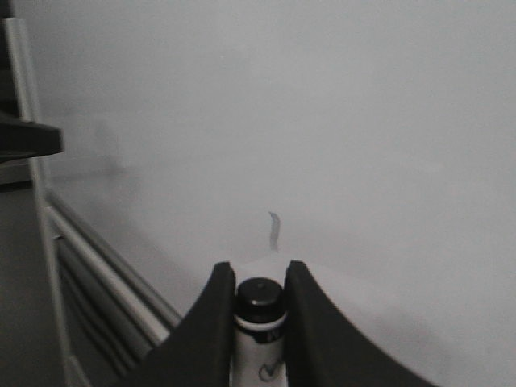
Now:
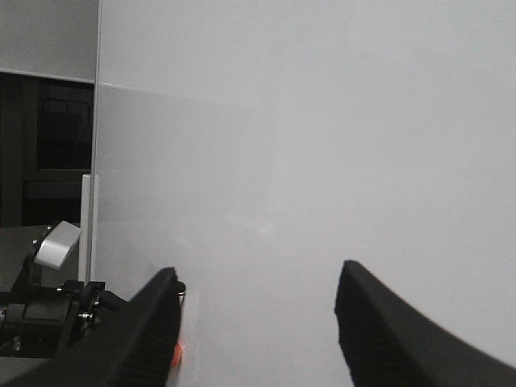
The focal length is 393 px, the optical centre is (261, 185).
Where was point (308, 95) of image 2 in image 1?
out of view
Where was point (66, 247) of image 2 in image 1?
out of view
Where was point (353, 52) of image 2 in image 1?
out of view
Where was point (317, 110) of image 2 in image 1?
out of view
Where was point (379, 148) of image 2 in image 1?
out of view
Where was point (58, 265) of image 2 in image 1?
out of view
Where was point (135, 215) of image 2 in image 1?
[66, 33]
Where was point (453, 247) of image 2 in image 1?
out of view
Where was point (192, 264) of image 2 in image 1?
[126, 39]
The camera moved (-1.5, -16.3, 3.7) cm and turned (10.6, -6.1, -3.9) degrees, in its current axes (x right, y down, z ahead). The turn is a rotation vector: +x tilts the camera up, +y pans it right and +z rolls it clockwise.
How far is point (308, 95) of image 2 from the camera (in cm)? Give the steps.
In image 1: out of view, so can't triangulate
Depth ≈ 27.6 cm
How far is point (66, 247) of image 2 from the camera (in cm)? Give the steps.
In image 1: out of view, so can't triangulate
Depth ≈ 34.4 cm
